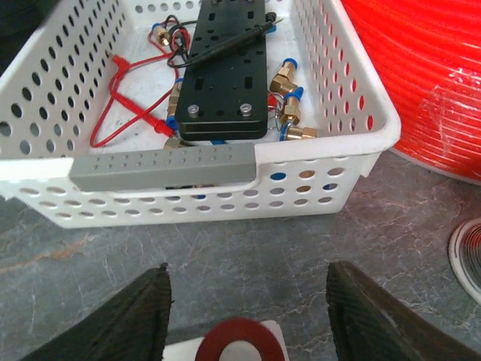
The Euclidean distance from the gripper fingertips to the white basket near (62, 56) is 21 centimetres.
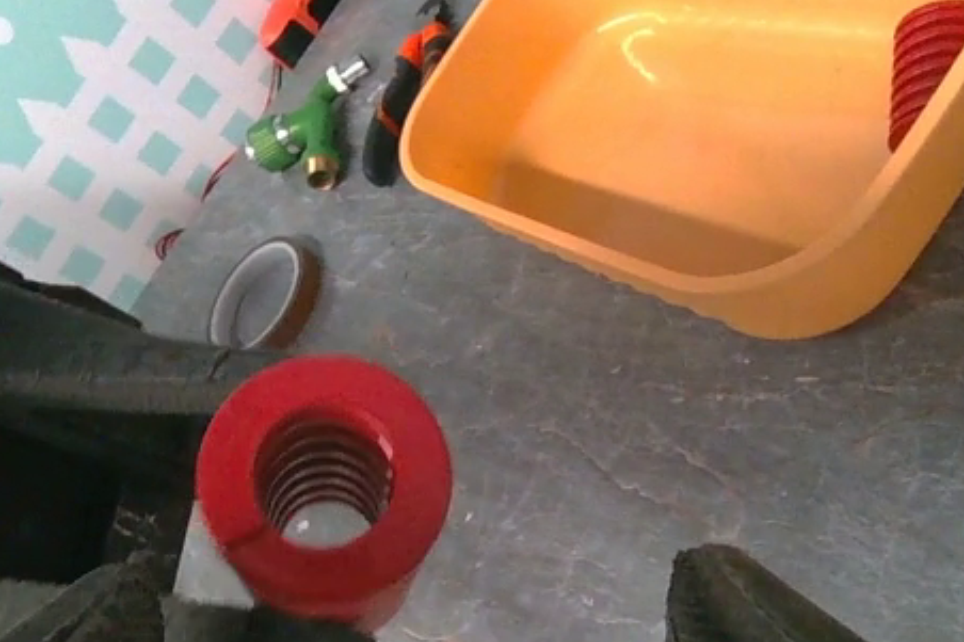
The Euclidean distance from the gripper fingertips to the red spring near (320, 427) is 2 centimetres.
